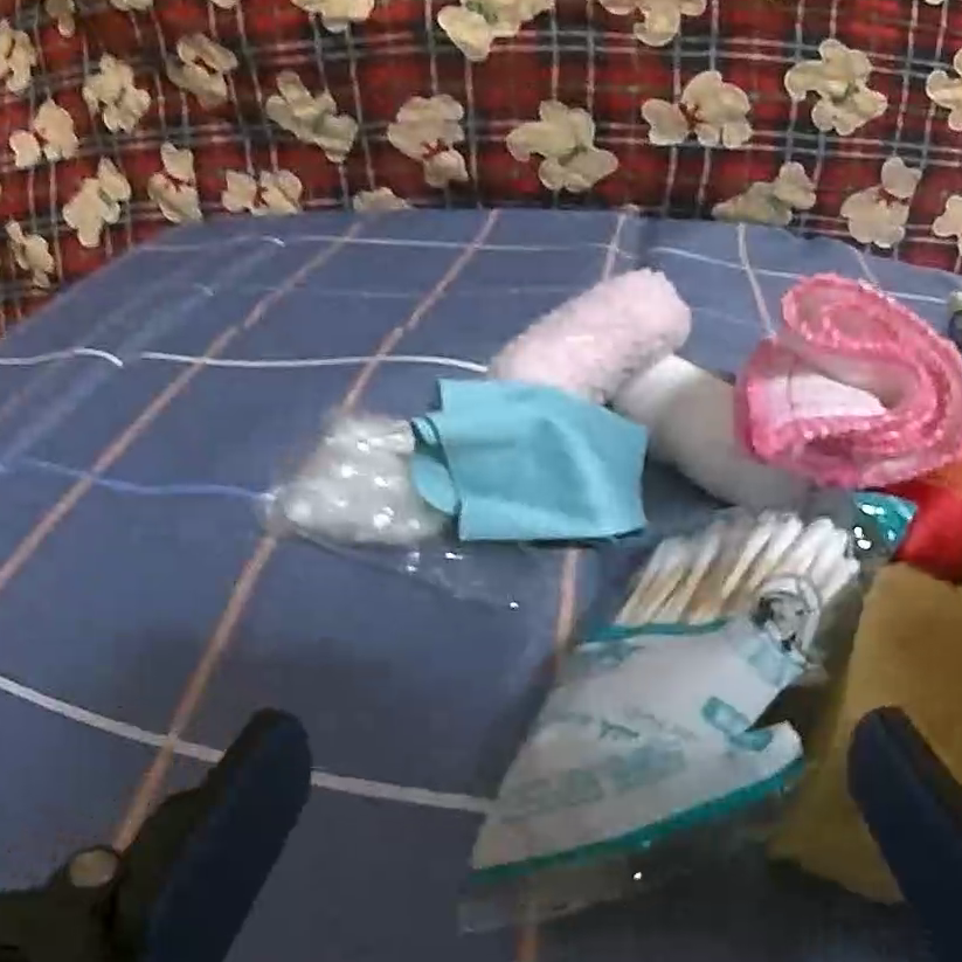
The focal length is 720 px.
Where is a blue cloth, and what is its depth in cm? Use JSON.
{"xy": [517, 462], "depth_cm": 19.1}
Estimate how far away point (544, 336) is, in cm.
21.2
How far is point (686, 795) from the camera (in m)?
0.113
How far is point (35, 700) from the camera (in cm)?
14.3
